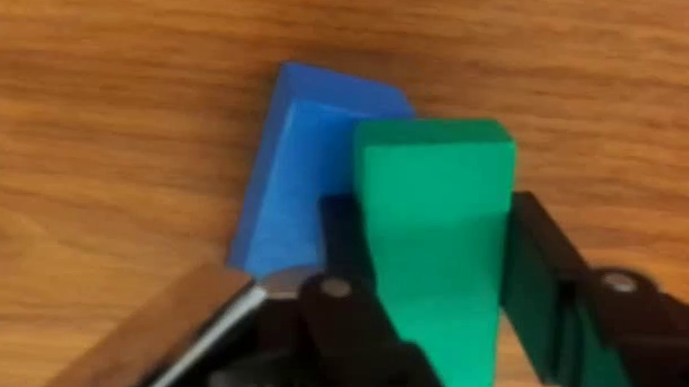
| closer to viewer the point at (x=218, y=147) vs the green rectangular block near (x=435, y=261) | The green rectangular block near (x=435, y=261). |
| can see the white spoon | No. |
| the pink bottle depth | Pink bottle not found. |
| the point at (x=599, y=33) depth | 20 cm. |
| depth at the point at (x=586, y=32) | 20 cm. |
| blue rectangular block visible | Yes. |
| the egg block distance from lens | Can't see any egg block. |
